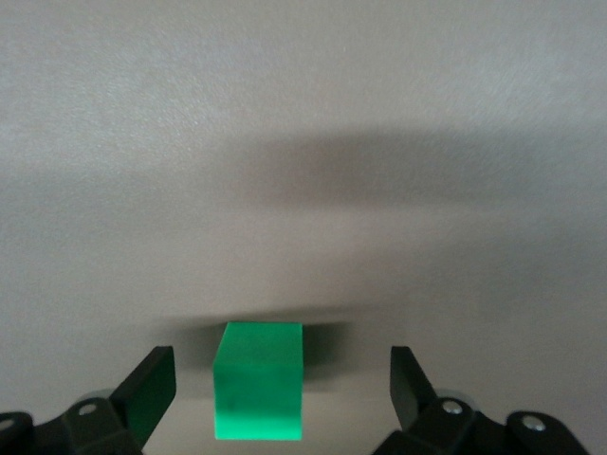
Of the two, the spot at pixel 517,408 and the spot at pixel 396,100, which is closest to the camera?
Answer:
spot at pixel 396,100
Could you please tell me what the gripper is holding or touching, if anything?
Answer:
The gripper doesn't appear to be holding or touching anything, as its fingers are open.
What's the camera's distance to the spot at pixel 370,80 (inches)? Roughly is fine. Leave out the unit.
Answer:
5
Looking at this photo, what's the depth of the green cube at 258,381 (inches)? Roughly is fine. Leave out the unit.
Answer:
5
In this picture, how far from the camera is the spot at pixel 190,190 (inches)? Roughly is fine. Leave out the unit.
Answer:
6
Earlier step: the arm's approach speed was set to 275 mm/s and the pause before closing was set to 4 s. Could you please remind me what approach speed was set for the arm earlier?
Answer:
The approach speed was set to 275 mm/s.
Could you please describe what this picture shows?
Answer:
A green block sits on a plain, light greyish surface between two black gripper fingers, with soft shadows around it.
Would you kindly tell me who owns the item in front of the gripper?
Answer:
Sorry, I can't tell from the photo.
